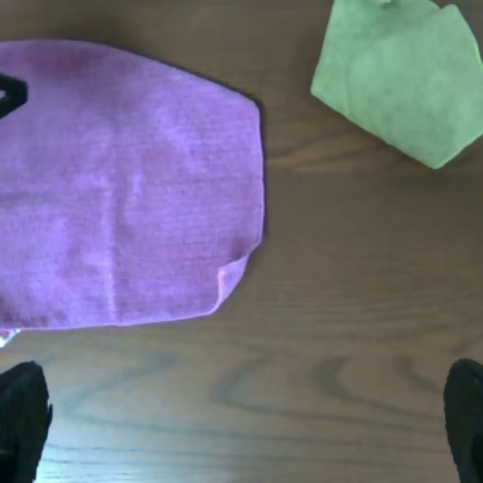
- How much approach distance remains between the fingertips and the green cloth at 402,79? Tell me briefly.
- Approx. 15.8 in.
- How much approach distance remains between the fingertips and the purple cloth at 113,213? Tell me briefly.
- Approx. 13.3 in.
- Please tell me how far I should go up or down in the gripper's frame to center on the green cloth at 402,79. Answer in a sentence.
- Offset is 0.7 in up.
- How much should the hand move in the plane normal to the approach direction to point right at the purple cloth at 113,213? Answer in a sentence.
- It's 4.9 in left and 4.0 in down.
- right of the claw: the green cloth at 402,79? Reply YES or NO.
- YES.
